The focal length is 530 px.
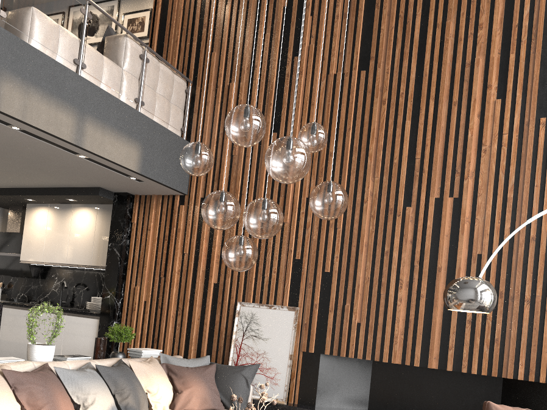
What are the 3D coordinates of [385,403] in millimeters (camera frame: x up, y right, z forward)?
(-2052, 1173, 5298)

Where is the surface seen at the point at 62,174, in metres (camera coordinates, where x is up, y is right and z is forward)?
(0.33, -2.31, 5.97)

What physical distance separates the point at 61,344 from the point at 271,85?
4043 mm

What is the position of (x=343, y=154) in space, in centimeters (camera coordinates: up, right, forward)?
(51, 72, 567)

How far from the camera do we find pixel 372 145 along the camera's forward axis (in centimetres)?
552

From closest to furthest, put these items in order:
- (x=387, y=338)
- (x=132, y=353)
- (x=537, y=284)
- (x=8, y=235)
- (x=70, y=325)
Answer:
(x=537, y=284) → (x=387, y=338) → (x=132, y=353) → (x=70, y=325) → (x=8, y=235)

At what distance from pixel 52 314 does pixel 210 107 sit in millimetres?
3264

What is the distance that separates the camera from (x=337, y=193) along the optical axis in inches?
127

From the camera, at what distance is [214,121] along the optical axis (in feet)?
21.0

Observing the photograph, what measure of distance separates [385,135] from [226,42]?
2294mm

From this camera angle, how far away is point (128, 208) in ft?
21.6

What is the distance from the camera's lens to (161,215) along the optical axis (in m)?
6.46

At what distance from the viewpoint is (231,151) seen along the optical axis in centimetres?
624

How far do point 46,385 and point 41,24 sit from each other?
293 cm

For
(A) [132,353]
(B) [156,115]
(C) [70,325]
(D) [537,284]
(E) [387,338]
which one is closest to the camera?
(D) [537,284]

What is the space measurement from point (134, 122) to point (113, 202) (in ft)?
4.79

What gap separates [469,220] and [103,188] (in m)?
4.14

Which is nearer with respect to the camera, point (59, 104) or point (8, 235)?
point (59, 104)

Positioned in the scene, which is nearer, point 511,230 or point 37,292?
point 511,230

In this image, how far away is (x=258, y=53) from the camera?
20.8 ft

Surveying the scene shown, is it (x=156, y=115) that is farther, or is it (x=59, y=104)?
(x=156, y=115)

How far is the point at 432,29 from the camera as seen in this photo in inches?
219

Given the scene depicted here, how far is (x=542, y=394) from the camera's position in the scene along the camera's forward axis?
4482mm
